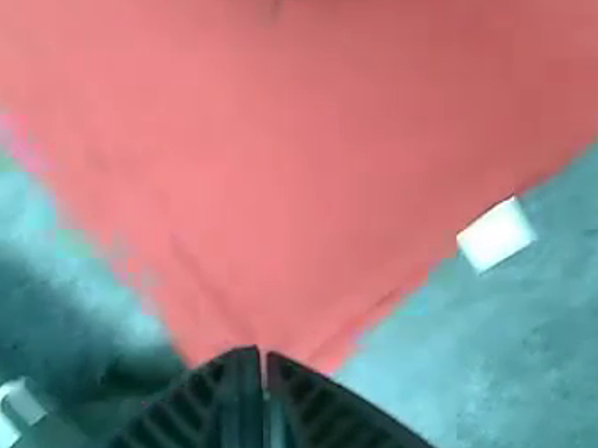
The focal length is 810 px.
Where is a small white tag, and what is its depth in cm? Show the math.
Location: (496, 233)
Opposite edges: (462, 256), (527, 216)
Size in the image = sqrt((527 - 462)^2 + (256 - 216)^2) = 76 px
True size ≈ 2.0 cm
Distance from the camera = focal length * true size / size in the image = 810 * 2.0 / 76 = 21.3 cm
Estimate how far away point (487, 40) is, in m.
0.198
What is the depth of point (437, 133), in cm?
20.8
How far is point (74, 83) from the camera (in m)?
0.209
